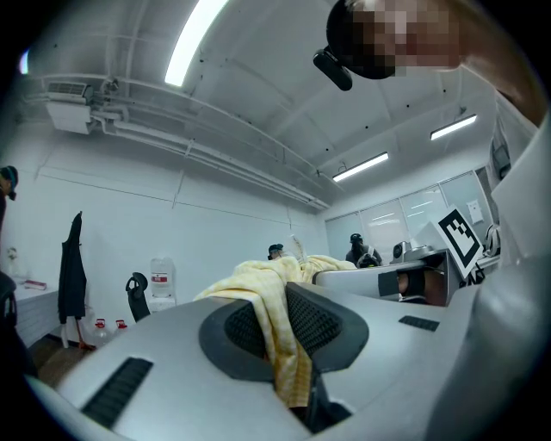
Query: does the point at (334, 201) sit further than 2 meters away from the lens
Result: yes
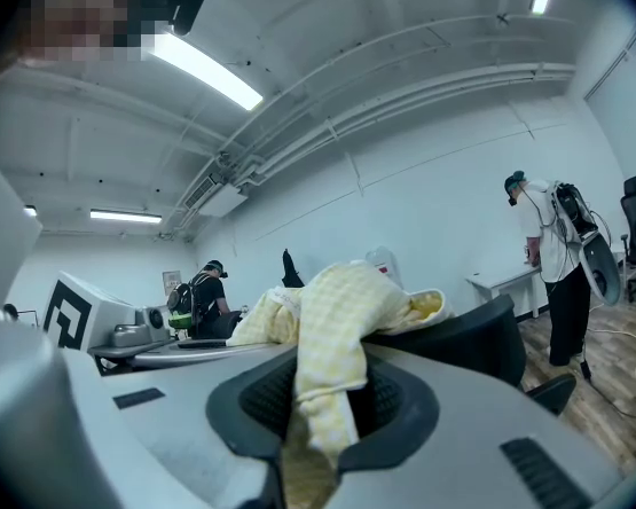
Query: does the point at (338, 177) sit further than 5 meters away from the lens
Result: no
